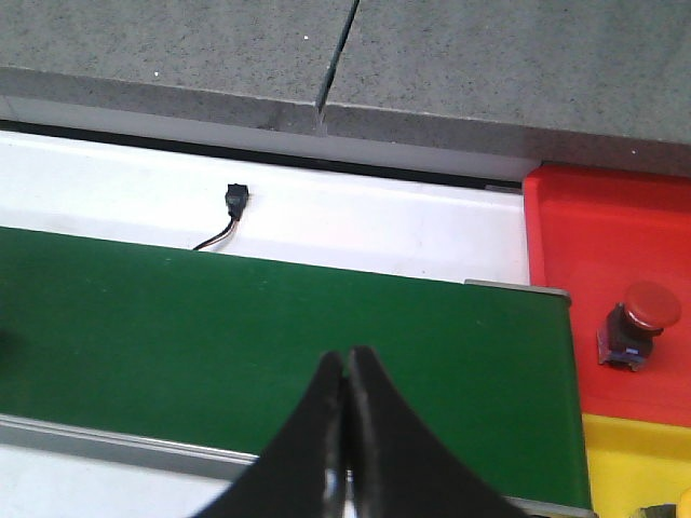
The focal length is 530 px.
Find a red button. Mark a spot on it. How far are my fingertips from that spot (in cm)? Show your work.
Where the fingertips would meet: at (352, 391), depth ≈ 11.7 cm
Red button: at (653, 307), depth ≈ 38.3 cm
Ahead = object depth - fingertip depth = 38.3 - 11.7 = 26.6 cm
Right of the fingertips ≈ 21.8 cm
Down from the fingertips ≈ 1.1 cm
Total distance = √(ahead² + right² + down²) = √(26.6² + 21.8² + 1.1²) = 34.4 cm
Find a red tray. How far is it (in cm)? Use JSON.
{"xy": [608, 231], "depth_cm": 51.8}
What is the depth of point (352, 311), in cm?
39.5
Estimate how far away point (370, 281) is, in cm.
40.9
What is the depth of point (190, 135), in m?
0.599
